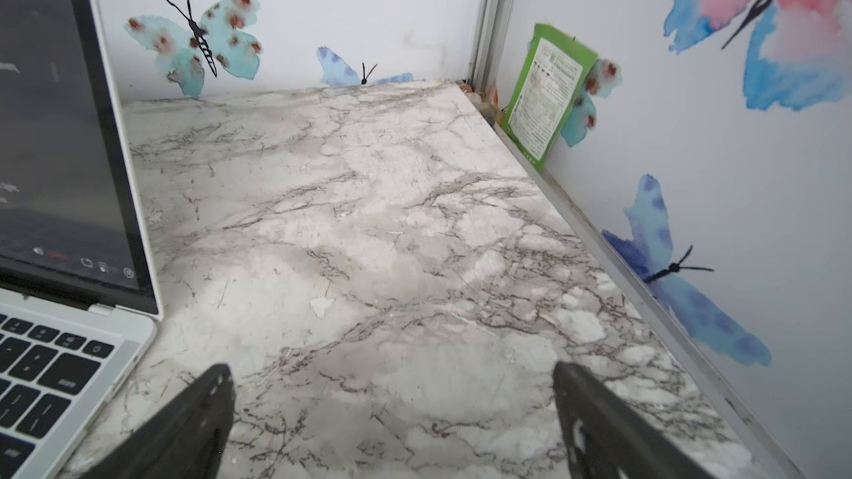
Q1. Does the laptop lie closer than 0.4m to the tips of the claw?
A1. yes

